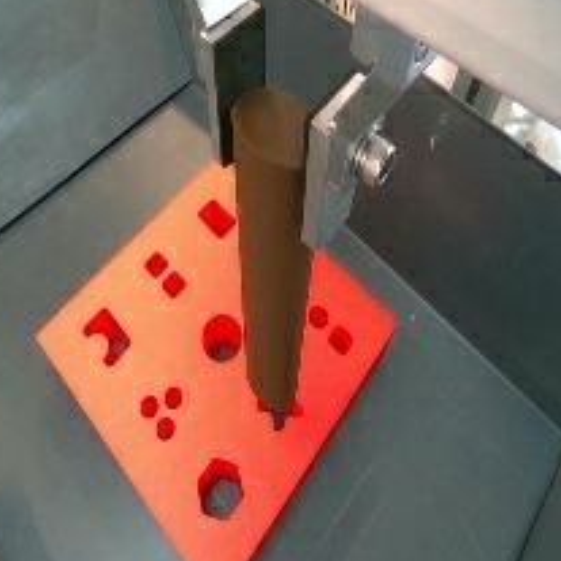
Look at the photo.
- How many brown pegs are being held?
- Just one.
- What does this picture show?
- A metal gripper holds a long brown peg above a red-orange board with holes of various shapes, which rests on a grey surface.
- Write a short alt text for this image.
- Robot gripper with a brown peg over a bright board full of shaped holes.
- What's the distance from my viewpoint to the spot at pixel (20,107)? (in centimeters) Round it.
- 46 cm
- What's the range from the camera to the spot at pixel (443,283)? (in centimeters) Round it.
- 44 cm
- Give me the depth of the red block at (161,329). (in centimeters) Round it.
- 37 cm
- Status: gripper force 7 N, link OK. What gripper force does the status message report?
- The status message reports a gripper force of 7 N.
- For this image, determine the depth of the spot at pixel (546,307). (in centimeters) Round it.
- 38 cm
